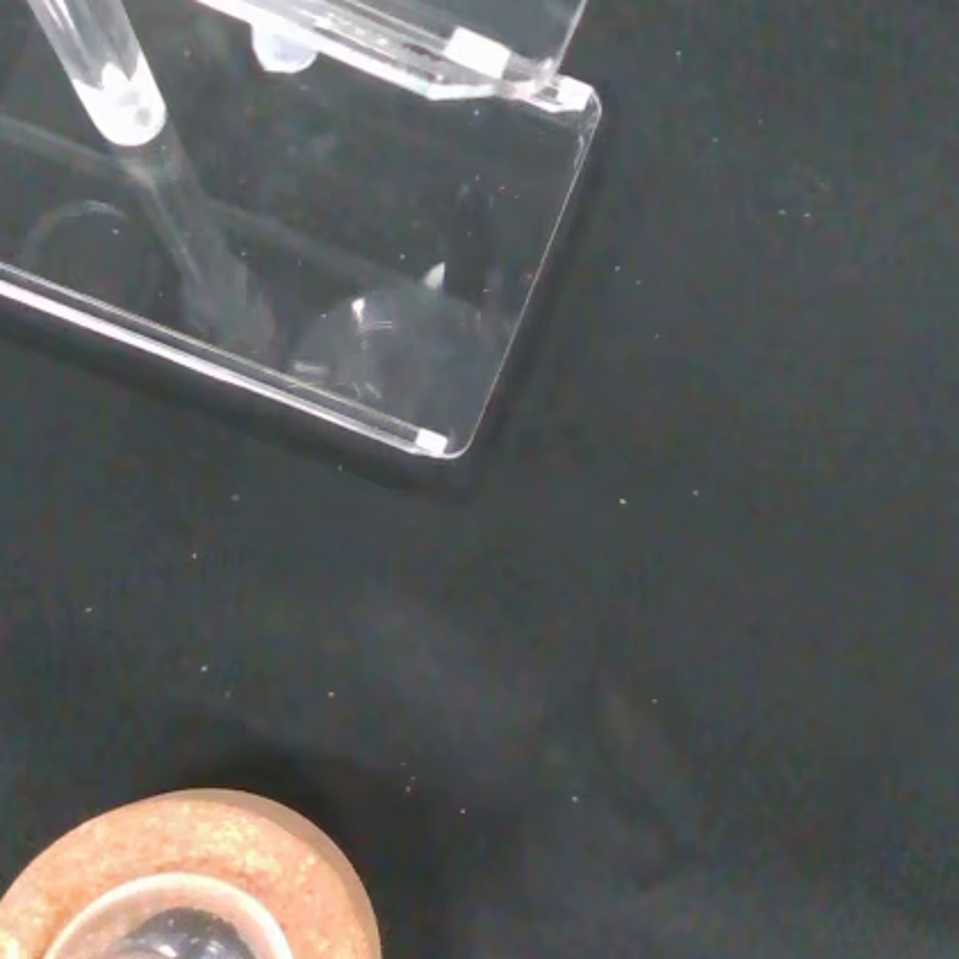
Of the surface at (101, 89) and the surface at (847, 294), the surface at (847, 294) is lower.
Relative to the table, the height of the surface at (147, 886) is 3.1 centimeters.
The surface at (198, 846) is 2.8 centimeters above the table.
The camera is 31.2 centimeters above the table.
